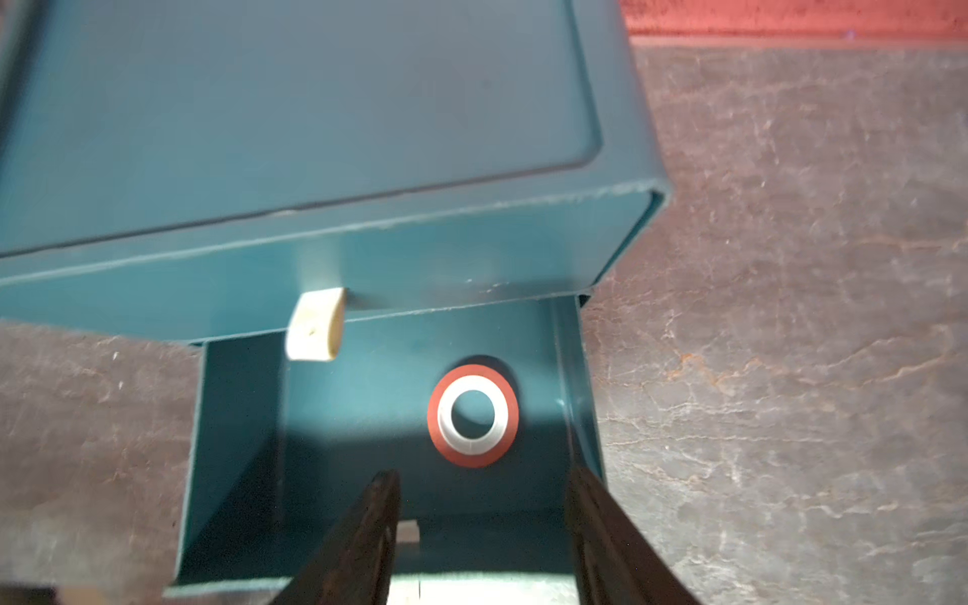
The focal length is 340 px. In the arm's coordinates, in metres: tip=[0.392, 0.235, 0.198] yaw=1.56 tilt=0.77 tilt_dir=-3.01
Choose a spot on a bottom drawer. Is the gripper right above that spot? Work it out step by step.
Bottom drawer: pixel (300, 427)
Going straight down, the gripper lands at: (503, 449)
Offset right in the image ≈ -0.125 m
Offset up in the image ≈ 0.009 m
Image right, in the arm's axes = (cos(yaw), sin(yaw)) = (cos(1.56), sin(1.56)) = (0.011, 1.000)
Image up, in the arm's axes = (-sin(yaw), cos(yaw)) = (-1.000, 0.011)
Move = offset right · image right + offset up · image up = -0.125 · (0.011, 1.000) + 0.009 · (-1.000, 0.011) = (-0.010, -0.125) m
Goal = tip + move = (0.392, 0.235) + (-0.010, -0.125) = (0.382, 0.110) m
Length of the move = √((-0.010)² + (-0.125)²) = 0.125 m
Lined up (within 0.02 m)? 0.125 ≥ 0.02, so no
